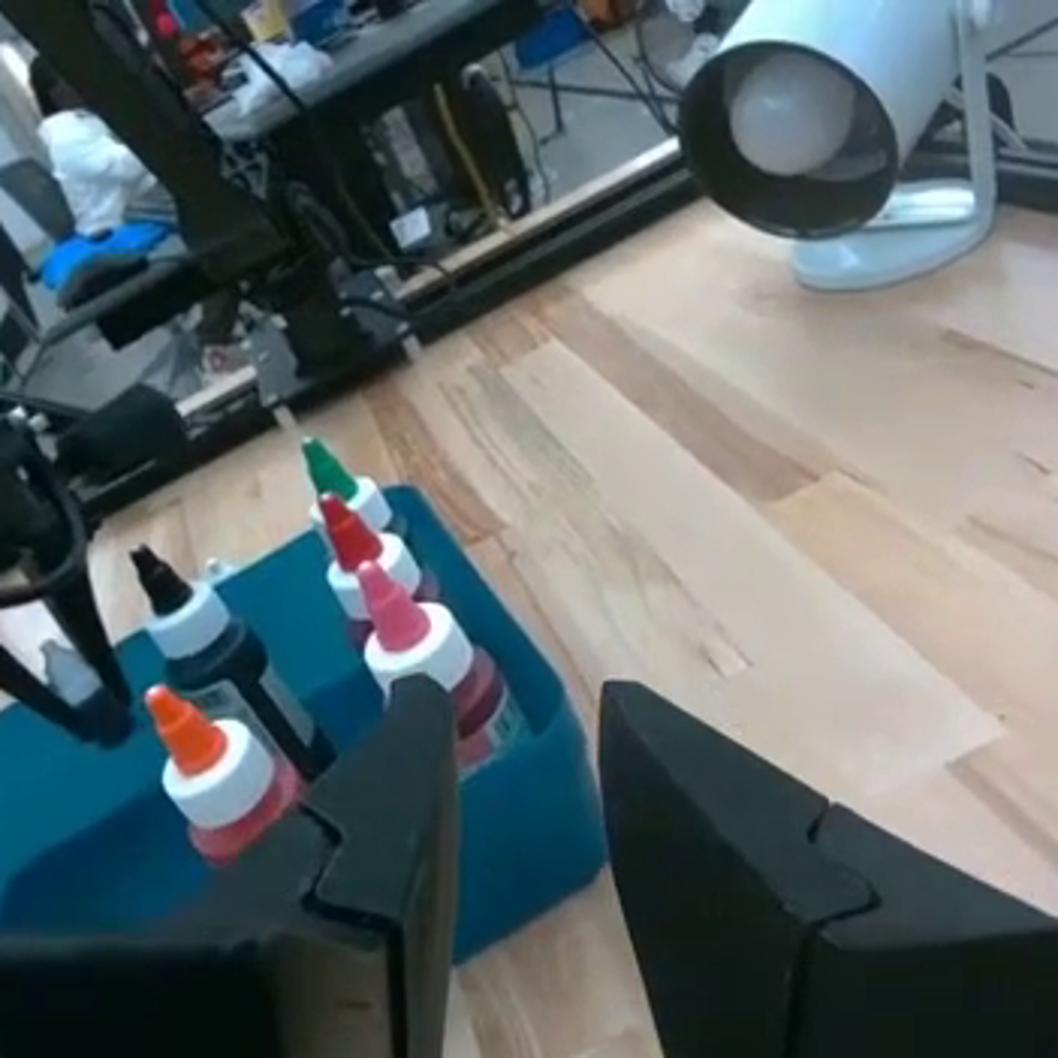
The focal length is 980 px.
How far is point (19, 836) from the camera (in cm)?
42.7
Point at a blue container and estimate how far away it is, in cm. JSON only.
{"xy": [25, 842], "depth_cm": 42.8}
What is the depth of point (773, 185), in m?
0.491
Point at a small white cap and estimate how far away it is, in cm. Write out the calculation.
Location: (227, 788)
Edges: (180, 810), (260, 741)
Span in pixels = √((260 − 180)² + (810 − 741)²) = 106 px
Real span ≈ 2.7 cm
Distance from the camera = focal length × real span ÷ span in pixels = 980 × 2.7 ÷ 106 = 25.0 cm
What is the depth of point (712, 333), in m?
0.547
